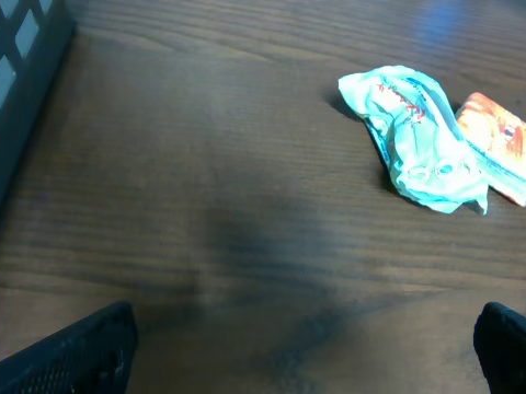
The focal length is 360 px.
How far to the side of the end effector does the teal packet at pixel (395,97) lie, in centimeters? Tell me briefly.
6.0 cm to the right, approximately.

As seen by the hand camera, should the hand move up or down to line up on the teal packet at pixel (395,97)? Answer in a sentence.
Shift up, then it points at the teal packet at pixel (395,97).

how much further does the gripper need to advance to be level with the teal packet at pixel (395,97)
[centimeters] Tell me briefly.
Looks like 15.9 cm.

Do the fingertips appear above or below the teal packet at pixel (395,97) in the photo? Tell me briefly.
The fingertips appear below the teal packet at pixel (395,97) in the photo.

